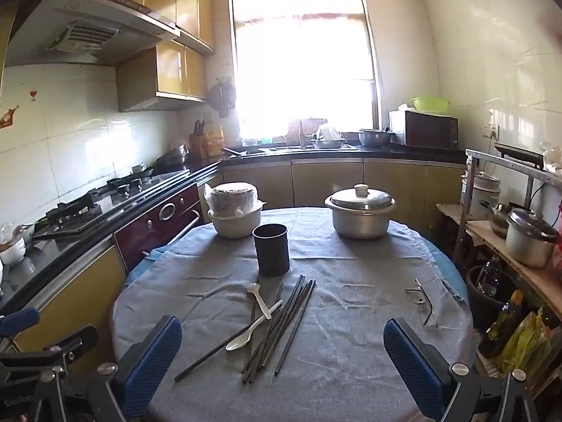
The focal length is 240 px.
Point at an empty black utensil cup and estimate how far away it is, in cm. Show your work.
Location: (271, 249)
Edge pixels: (269, 223), (273, 276)
Size in pixels = √((273 − 269)² + (276 − 223)²) = 53 px
True size ≈ 12.7 cm
Distance = focal length × true size ÷ size in pixels = 240 × 12.7 ÷ 53 = 57.5 cm
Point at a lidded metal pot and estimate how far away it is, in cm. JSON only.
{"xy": [360, 212], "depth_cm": 63.5}
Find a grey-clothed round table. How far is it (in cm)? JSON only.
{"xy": [356, 347], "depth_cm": 36.2}
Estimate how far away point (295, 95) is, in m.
1.716
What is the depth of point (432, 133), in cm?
129.4
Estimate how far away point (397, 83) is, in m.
1.464
